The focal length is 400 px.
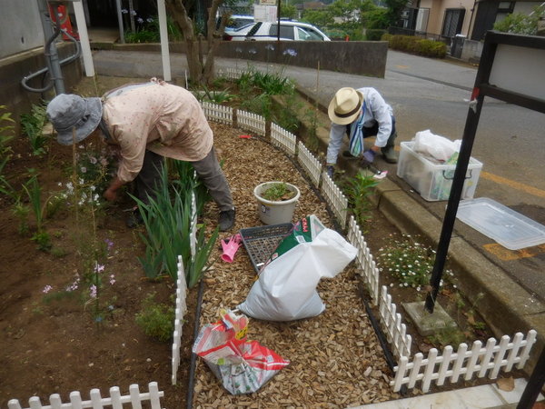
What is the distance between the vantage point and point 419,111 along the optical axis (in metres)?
6.27

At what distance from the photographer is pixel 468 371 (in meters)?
2.01

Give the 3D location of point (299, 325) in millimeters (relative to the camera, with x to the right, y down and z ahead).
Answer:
(159, 721, 2383)

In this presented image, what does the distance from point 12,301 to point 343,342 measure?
194 centimetres

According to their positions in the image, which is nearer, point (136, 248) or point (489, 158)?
point (136, 248)

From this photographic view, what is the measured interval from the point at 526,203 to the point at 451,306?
155 cm

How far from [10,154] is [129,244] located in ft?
5.42

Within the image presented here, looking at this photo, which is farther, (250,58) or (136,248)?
(250,58)

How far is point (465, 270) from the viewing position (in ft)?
8.17

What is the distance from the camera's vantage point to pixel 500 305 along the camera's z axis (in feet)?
7.30

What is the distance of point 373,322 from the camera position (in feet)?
7.80

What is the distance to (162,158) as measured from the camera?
3119 mm

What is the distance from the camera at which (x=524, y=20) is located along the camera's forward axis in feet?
43.9

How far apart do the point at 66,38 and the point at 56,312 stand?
656cm

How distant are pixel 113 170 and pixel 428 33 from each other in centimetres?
2535

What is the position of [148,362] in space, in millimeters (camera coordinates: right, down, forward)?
(-638, 811, 2062)

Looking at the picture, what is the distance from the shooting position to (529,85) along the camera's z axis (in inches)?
59.1

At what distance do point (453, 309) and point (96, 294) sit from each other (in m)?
2.08

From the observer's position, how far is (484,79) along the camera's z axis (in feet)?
5.72

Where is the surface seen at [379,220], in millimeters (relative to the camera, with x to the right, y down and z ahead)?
(911, 136, 3422)

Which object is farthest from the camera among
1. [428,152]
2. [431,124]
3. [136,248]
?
[431,124]

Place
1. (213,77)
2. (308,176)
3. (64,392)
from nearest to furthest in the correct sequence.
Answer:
(64,392) → (308,176) → (213,77)

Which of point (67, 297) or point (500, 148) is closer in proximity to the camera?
point (67, 297)
